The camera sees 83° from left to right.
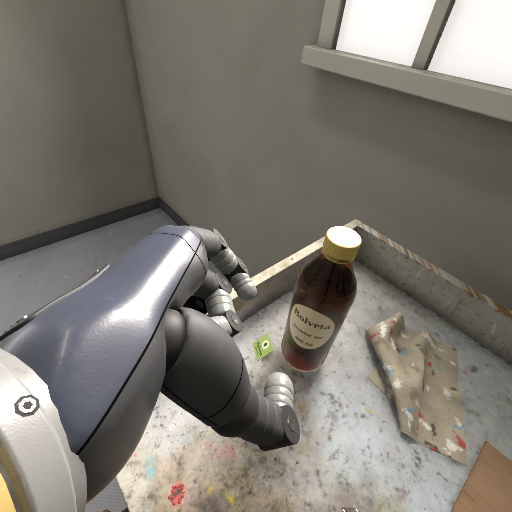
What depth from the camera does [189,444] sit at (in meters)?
0.329

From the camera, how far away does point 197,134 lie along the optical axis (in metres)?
1.240

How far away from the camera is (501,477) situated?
32.5 cm

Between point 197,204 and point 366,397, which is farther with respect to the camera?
point 197,204

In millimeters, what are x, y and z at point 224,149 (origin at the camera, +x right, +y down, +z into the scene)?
(-123, -417, 1131)

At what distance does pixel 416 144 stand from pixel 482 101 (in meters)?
0.146

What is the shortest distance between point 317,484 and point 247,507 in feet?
0.254

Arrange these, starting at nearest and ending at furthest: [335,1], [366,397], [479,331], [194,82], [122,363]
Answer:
[122,363] → [366,397] → [479,331] → [335,1] → [194,82]

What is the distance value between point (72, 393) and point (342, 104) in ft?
2.544

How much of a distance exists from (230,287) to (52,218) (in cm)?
176.3

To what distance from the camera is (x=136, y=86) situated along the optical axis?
4.831 feet

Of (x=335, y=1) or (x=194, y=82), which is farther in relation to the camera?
(x=194, y=82)

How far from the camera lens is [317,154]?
0.800 meters

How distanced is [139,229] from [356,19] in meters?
1.537

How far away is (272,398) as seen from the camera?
0.479 ft

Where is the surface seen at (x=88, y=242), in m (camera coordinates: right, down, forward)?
(-0.959, -0.077, 1.656)

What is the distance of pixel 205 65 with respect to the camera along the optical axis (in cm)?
101.6

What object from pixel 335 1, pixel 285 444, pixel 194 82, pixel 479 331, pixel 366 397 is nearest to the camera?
pixel 285 444

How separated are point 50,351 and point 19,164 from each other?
1.708m

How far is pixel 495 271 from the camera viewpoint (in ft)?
1.903

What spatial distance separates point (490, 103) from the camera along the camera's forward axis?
449 millimetres

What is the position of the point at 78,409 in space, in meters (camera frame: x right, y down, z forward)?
(-0.038, 0.033, 0.062)

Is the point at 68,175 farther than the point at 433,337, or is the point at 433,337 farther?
the point at 68,175
